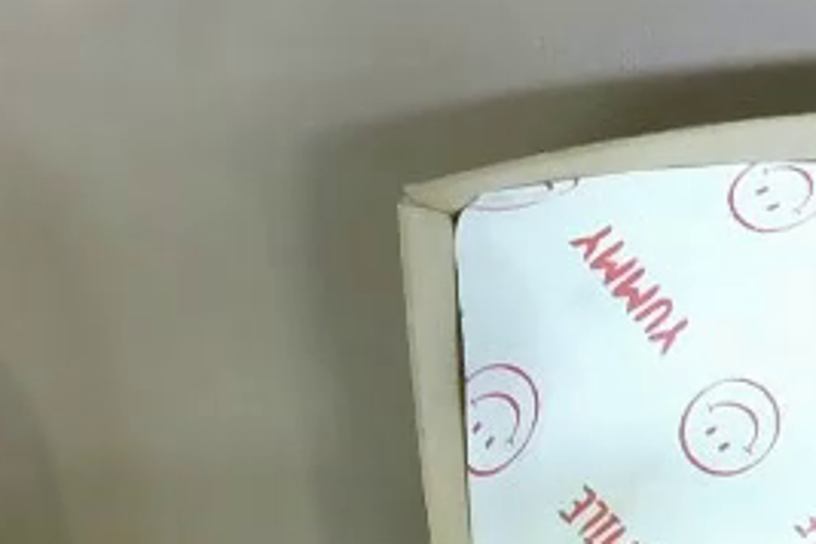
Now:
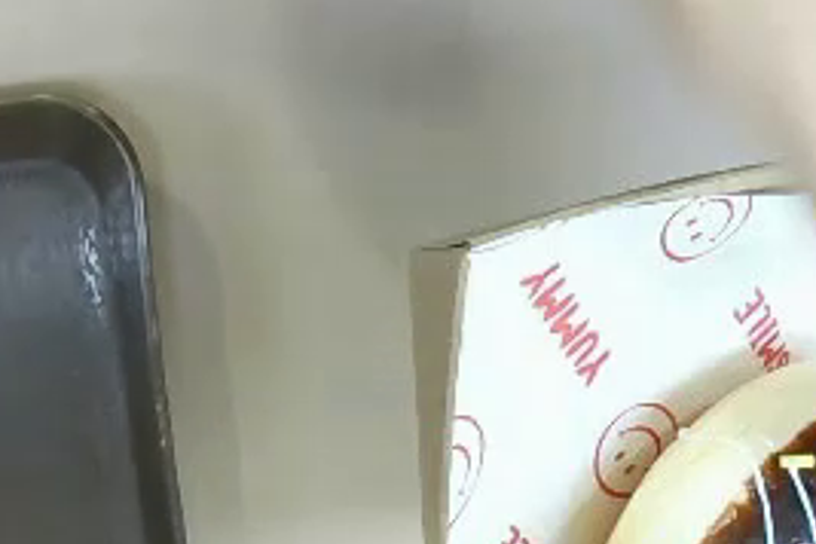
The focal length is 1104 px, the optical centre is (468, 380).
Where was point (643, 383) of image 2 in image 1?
moved
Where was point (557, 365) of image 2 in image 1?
moved
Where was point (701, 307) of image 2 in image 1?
moved
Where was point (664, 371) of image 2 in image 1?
moved
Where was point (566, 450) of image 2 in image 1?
moved
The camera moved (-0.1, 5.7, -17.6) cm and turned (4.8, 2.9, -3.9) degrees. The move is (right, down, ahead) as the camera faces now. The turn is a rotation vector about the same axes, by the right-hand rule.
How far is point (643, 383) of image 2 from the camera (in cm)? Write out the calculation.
Same point in image 1: it moved, so can't triangulate
Depth by eye ≈ 16.0 cm
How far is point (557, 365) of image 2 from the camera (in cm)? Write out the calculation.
Same point in image 1: it moved, so can't triangulate
Depth by eye ≈ 15.4 cm
